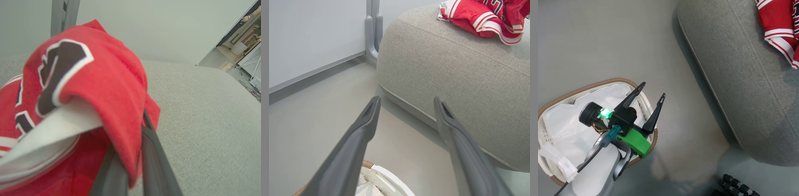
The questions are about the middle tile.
The range from the camera to the pale wall panel at (297, 54) is 16.8 inches.
The distance between the camera and the spot at (365, 179) comes out to 11.4 inches.
Of the spot at (366, 35) and the spot at (286, 169), the one with the larger depth is the spot at (366, 35).
The estimated depth of the upright grey post at (373, 26) from the camera is 24.5 inches.
Of the spot at (448, 178) and the spot at (496, 184), the more distant from the viewpoint is the spot at (448, 178).
From where the picture was taken, the spot at (310, 169) is about 13.9 inches away.
Going straight from the pale wall panel at (297, 54) to the upright grey post at (373, 26) covers 13.7 inches.
From the spot at (310, 169) to the spot at (366, 35) it is 21.8 inches.
